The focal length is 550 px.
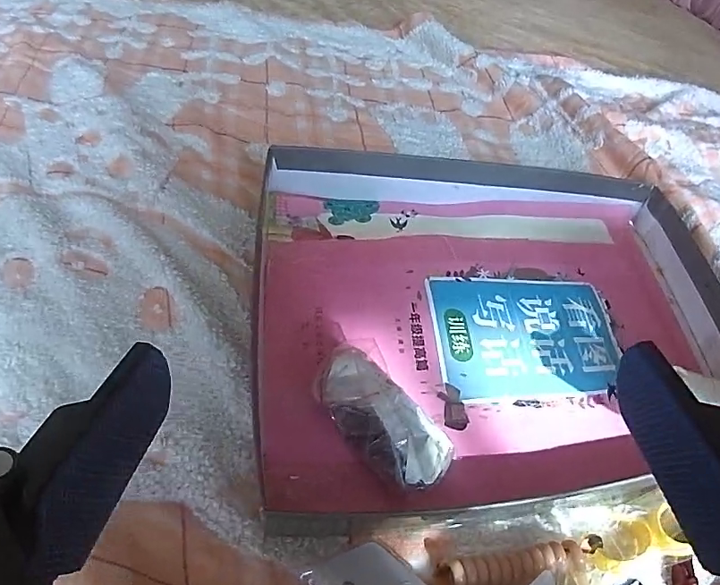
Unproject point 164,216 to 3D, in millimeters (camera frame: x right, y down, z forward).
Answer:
(-122, -44, 327)

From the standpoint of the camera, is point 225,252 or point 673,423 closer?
point 673,423

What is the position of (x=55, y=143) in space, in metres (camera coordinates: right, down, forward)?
(-0.225, -0.099, 0.348)

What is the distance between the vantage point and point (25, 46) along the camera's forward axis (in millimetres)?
410

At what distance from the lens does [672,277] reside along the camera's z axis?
0.37 metres

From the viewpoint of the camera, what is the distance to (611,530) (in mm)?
249

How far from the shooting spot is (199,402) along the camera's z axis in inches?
10.46

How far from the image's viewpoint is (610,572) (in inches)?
9.29

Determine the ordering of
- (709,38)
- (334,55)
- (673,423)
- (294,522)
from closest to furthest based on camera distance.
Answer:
1. (673,423)
2. (294,522)
3. (334,55)
4. (709,38)

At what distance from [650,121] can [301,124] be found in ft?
1.24

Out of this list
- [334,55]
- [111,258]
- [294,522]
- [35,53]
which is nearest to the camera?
[294,522]

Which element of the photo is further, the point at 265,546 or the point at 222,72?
the point at 222,72

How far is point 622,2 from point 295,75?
806mm

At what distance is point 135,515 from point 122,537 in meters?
0.01

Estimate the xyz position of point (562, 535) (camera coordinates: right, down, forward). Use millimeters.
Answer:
(99, 127, 247)

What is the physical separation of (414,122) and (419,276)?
175 millimetres

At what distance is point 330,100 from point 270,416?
28.7 cm

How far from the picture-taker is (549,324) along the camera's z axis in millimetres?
328

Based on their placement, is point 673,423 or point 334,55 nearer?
point 673,423

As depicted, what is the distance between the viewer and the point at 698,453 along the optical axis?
0.07m

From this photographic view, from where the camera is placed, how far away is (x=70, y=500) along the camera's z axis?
0.07 metres

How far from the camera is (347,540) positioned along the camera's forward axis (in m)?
0.23

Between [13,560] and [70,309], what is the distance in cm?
25.0
